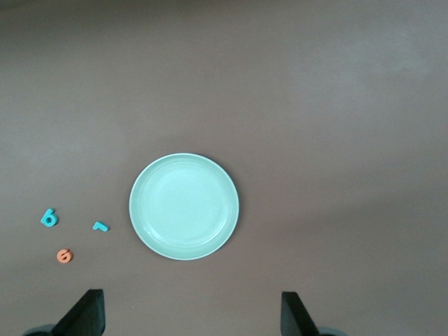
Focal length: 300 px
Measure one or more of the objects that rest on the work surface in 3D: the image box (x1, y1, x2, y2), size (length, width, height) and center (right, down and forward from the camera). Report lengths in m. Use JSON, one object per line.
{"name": "turquoise plate", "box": [129, 153, 239, 260], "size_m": [0.197, 0.195, 0.019], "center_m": [-0.073, 0.074, 0.561]}

